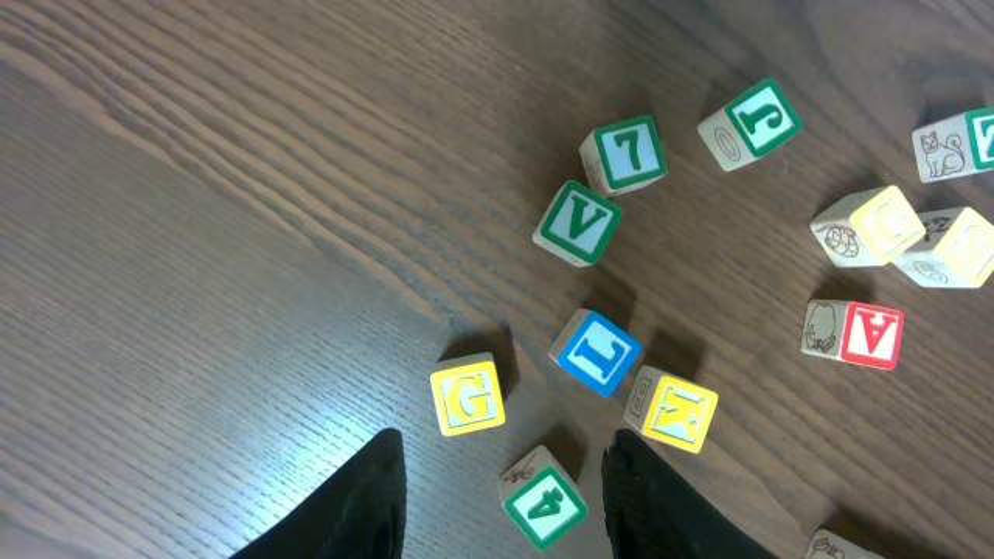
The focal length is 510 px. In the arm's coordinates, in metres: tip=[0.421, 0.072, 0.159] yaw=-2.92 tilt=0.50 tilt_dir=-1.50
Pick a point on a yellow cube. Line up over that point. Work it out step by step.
Yellow cube: pixel (463, 378)
Going straight down, the gripper lands at: (473, 364)
Gap right in the image ≈ -0.004 m
Gap up in the image ≈ -0.006 m
Image right, in the arm's axes = (cos(yaw), sin(yaw)) = (cos(-2.92), sin(-2.92)) = (-0.976, -0.220)
Image up, in the arm's axes = (-sin(yaw), cos(yaw)) = (0.220, -0.976)
Move = gap right × image right + gap up × image up = -0.004 × (-0.976, -0.220) + (-0.006) × (0.220, -0.976) = (0.003, 0.007) m
New position = tip + move = (0.421, 0.072) + (0.003, 0.007) = (0.424, 0.079) m
Distance to move = √(0.003² + 0.007²) = 0.008 m
Lined up before moving (within 0.02 m)? 0.008 < 0.02, so yes
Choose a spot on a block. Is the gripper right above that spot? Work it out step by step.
Block: pixel (754, 124)
Going straight down, the gripper lands at: (473, 364)
Gap right in the image ≈ 0.132 m
Gap up in the image ≈ 0.114 m
Image right, in the arm's axes = (cos(yaw), sin(yaw)) = (cos(-2.92), sin(-2.92)) = (-0.976, -0.220)
Image up, in the arm's axes = (-sin(yaw), cos(yaw)) = (0.220, -0.976)
Move = gap right × image right + gap up × image up = 0.132 × (-0.976, -0.220) + 0.114 × (0.220, -0.976) = (-0.104, -0.140) m
New position = tip + move = (0.421, 0.072) + (-0.104, -0.140) = (0.317, -0.068) m
Distance to move = √((-0.104)² + (-0.140)²) = 0.174 m
Lined up (within 0.02 m)? 0.174 ≥ 0.02, so no
